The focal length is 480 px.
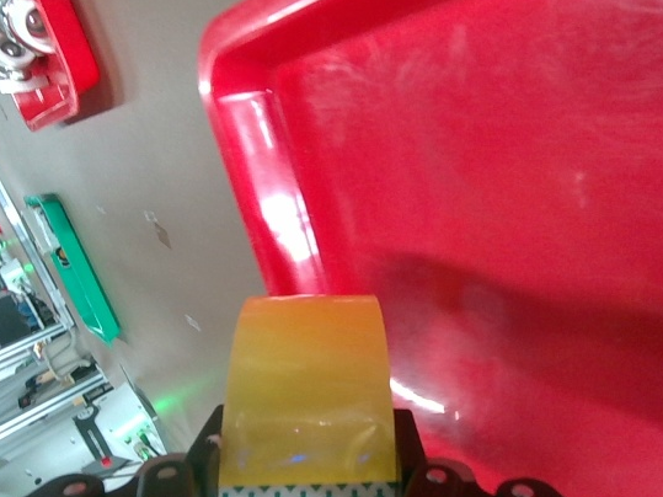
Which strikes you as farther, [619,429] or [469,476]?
[619,429]

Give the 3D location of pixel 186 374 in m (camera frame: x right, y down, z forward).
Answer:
(-0.213, 0.185, 0.701)

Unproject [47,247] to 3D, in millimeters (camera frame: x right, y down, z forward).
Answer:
(-575, -1, 979)

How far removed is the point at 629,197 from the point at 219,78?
18.4cm

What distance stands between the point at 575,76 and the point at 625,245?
0.053 m

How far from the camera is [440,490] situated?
10.7 cm

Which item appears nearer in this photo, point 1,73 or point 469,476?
point 469,476

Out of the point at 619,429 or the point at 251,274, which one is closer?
the point at 619,429

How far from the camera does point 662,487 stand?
164 mm

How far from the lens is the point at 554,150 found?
0.148m

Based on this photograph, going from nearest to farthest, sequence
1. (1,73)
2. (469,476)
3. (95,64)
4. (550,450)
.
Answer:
(469,476) → (550,450) → (95,64) → (1,73)

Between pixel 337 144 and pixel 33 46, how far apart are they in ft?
1.126

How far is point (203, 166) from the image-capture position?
0.353m

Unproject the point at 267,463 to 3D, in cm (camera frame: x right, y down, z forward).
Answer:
(-1.9, 6.2, 13.7)

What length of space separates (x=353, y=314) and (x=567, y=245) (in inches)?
3.01

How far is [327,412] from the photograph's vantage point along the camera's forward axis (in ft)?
0.463

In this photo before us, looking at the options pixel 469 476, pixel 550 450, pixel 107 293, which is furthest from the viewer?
pixel 107 293

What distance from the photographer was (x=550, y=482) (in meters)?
0.207

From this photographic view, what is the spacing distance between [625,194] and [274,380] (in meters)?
0.119

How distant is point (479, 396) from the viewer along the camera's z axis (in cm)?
22.1

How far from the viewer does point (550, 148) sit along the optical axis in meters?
0.149

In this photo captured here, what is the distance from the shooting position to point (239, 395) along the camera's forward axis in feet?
0.474

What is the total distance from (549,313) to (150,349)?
789 mm
